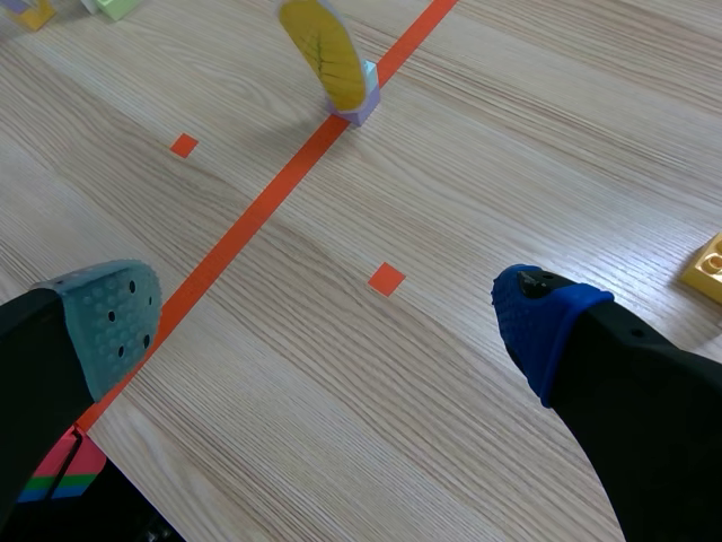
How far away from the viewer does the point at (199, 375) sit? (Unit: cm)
30.6 cm
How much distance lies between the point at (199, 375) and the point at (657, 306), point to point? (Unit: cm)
31.1 cm
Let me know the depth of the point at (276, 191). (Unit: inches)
13.9 in
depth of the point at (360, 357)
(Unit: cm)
29.7 cm
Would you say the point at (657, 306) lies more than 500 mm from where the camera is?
nope
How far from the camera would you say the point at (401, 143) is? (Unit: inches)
14.0 in
